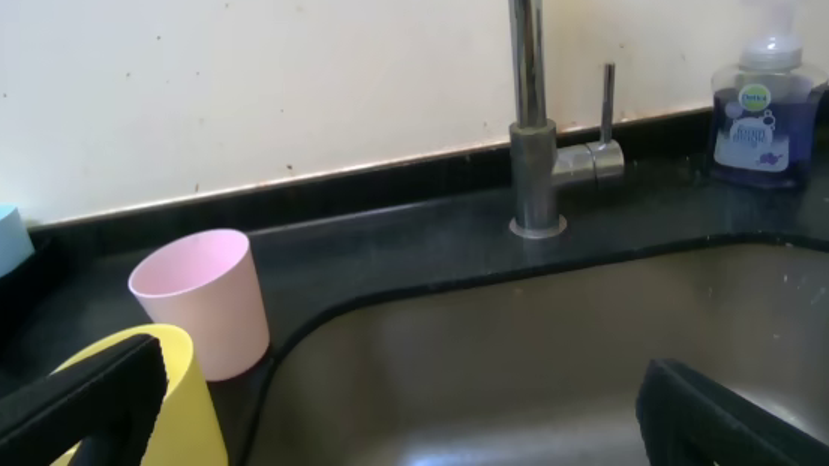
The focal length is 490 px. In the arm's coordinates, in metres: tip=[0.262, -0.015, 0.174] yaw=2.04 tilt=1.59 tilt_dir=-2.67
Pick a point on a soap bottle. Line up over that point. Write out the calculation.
Soap bottle: at (768, 99)
Where the gripper would land: below the image
Offset right in the image ≈ 0.276 m
Offset up in the image ≈ 0.319 m
Image right, in the arm's axes = (cos(yaw), sin(yaw)) = (cos(2.04), sin(2.04)) = (-0.452, 0.892)
Image up, in the arm's axes = (-sin(yaw), cos(yaw)) = (-0.892, -0.452)
Move = offset right * image right + offset up * image up = 0.276 * (-0.452, 0.892) + 0.319 * (-0.892, -0.452) = (-0.409, 0.102) m
Goal = tip + move = (0.262, -0.015) + (-0.409, 0.102) = (-0.147, 0.087) m
Distance to move = sqrt((-0.409)^2 + 0.102^2) = 0.422 m
Already lined up (within 0.02 m)? 0.422 >= 0.02, so no
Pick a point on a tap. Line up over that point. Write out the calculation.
Tap: at (526, 93)
Where the gripper would land: below the image
Offset right in the image ≈ 0.083 m
Offset up in the image ≈ 0.305 m
Image right, in the arm's axes = (cos(yaw), sin(yaw)) = (cos(2.04), sin(2.04)) = (-0.452, 0.892)
Image up, in the arm's axes = (-sin(yaw), cos(yaw)) = (-0.892, -0.452)
Move = offset right * image right + offset up * image up = 0.083 * (-0.452, 0.892) + 0.305 * (-0.892, -0.452) = (-0.310, -0.064) m
Goal = tip + move = (0.262, -0.015) + (-0.310, -0.064) = (-0.048, -0.079) m
Distance to move = sqrt((-0.310)^2 + (-0.064)^2) = 0.317 m
Already lined up (within 0.02 m)? 0.317 >= 0.02, so no
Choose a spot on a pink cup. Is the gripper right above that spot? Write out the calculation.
Pink cup: at (198, 301)
Where the gripper would land: below the image
Offset right in the image ≈ -0.145 m
Offset up in the image ≈ 0.153 m
Image right, in the arm's axes = (cos(yaw), sin(yaw)) = (cos(2.04), sin(2.04)) = (-0.452, 0.892)
Image up, in the arm's axes = (-sin(yaw), cos(yaw)) = (-0.892, -0.452)
Move = offset right * image right + offset up * image up = -0.145 * (-0.452, 0.892) + 0.153 * (-0.892, -0.452) = (-0.071, -0.198) m
Goal = tip + move = (0.262, -0.015) + (-0.071, -0.198) = (0.191, -0.213) m
Distance to move = sqrt((-0.071)^2 + (-0.198)^2) = 0.210 m
Lined up (within 0.02 m)? 0.210 >= 0.02, so no
